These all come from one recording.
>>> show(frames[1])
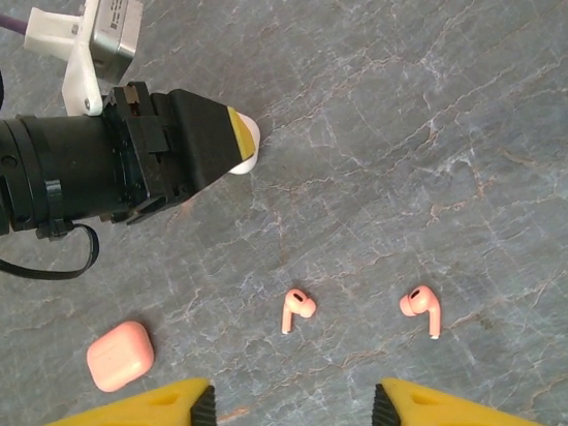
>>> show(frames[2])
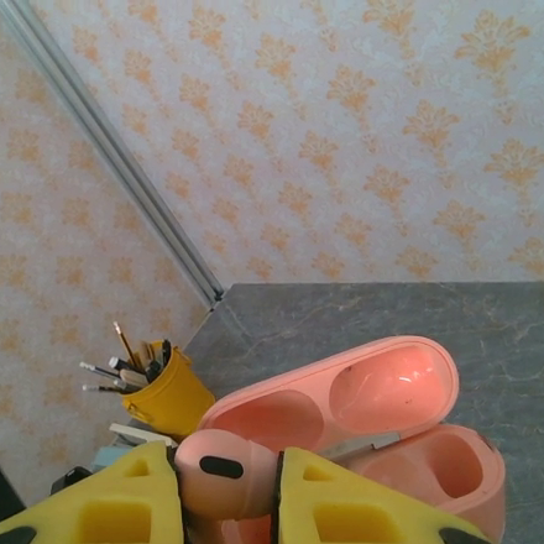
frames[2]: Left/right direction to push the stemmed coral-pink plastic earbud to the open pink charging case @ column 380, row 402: right.
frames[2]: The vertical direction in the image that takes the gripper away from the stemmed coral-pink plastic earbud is down.
